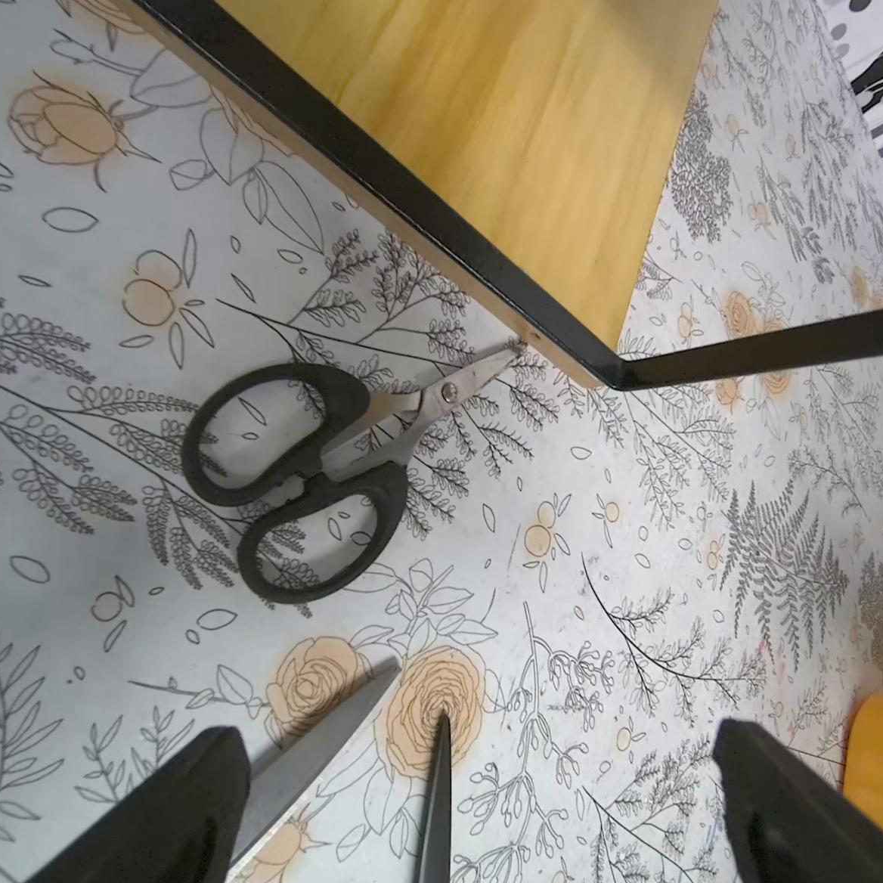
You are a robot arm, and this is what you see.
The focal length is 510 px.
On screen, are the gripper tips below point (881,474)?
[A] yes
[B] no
A
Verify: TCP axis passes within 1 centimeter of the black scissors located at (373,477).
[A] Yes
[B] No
B
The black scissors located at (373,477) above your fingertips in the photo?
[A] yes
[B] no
A
